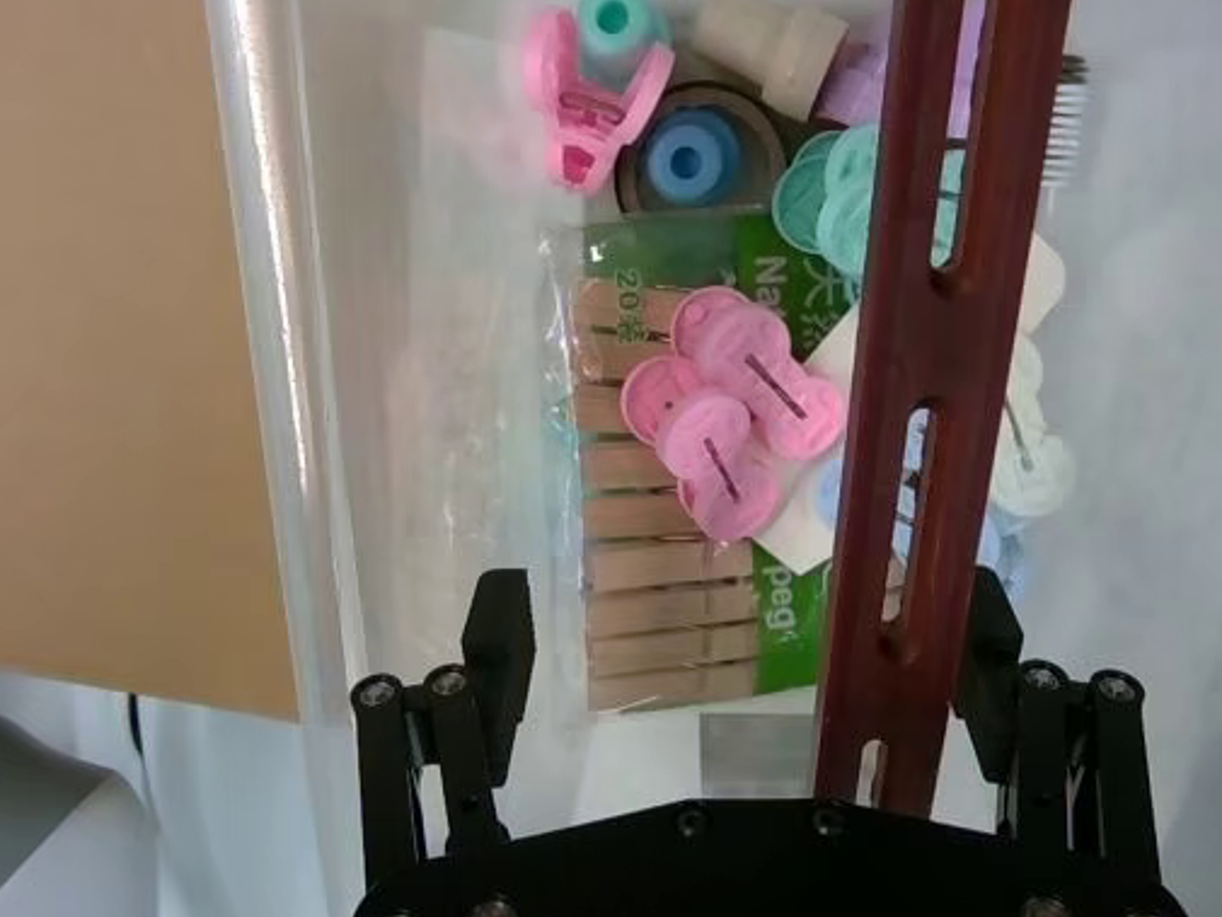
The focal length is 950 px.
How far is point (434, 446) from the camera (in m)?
0.315
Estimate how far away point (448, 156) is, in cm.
27.5
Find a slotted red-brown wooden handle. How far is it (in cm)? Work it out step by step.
Location: (932, 354)
Endpoints: (858, 344), (1006, 367)
Apparent size = √((1006 - 858)² + (367 - 344)²) = 150 px
True size ≈ 1.9 cm
Distance from the camera = focal length × true size / apparent size = 950 × 1.9 / 150 = 12.0 cm
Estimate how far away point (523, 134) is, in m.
0.256
